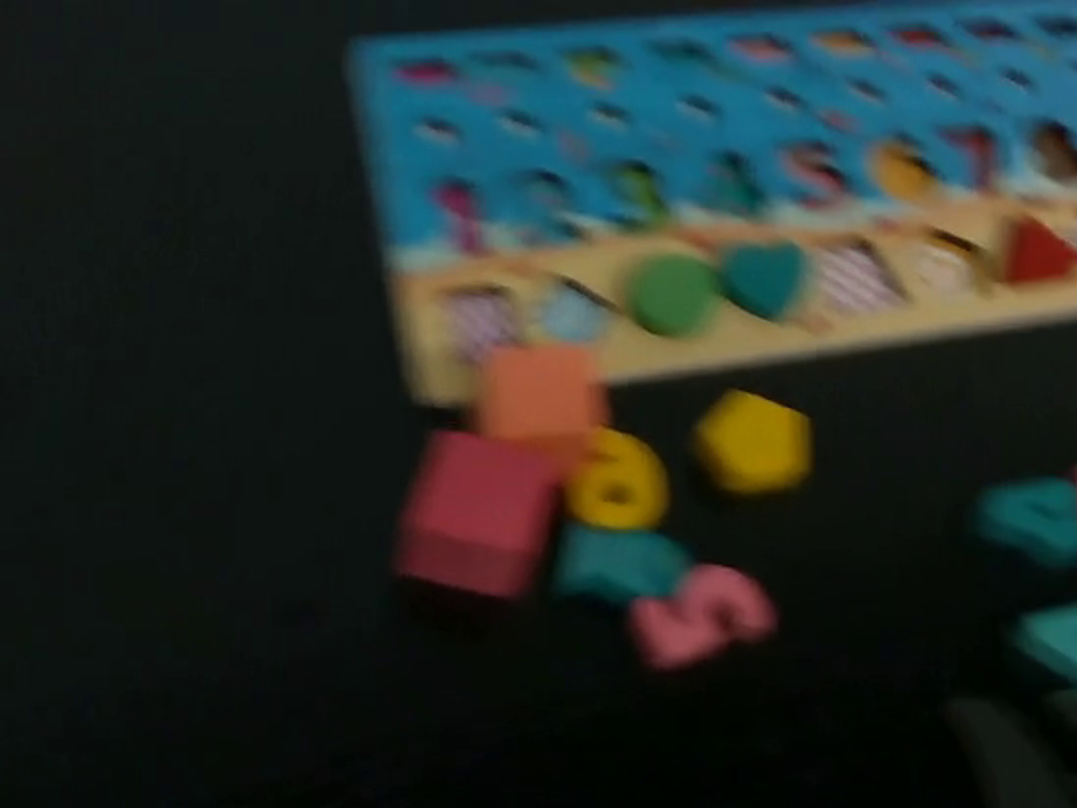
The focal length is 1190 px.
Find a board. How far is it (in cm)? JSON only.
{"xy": [679, 195], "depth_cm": 51.0}
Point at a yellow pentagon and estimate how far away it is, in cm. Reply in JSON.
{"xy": [750, 440], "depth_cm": 44.4}
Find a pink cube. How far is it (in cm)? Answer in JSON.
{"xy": [475, 520], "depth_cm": 38.7}
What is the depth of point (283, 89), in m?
0.495
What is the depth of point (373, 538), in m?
0.399
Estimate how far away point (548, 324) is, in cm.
46.1
